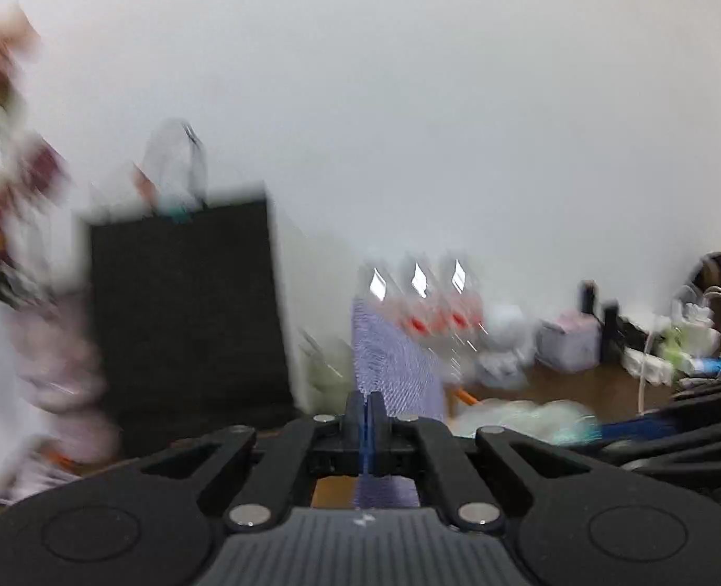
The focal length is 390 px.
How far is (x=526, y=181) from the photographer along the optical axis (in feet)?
2.016

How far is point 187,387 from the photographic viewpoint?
0.432 m

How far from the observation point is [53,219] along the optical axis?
1.482ft

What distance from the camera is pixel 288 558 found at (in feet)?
0.157

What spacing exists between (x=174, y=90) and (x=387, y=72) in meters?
0.321

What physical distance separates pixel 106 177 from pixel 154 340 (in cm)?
26.2

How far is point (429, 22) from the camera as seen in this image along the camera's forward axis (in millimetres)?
527

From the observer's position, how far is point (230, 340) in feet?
1.441

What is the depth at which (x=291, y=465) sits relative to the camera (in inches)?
2.92

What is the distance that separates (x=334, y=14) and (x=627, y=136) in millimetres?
642

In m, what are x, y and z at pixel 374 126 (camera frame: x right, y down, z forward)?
(0.019, -0.246, 0.544)

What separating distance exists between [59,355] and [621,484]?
546 mm

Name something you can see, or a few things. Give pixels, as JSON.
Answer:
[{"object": "wrap", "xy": [519, 417]}, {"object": "pouch", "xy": [394, 367]}]

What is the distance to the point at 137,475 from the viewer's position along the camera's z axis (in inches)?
2.58

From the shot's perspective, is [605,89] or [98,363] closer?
[98,363]

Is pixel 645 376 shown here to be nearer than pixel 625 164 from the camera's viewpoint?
Yes

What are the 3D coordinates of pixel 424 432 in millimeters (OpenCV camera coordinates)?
(16, 35, 93)
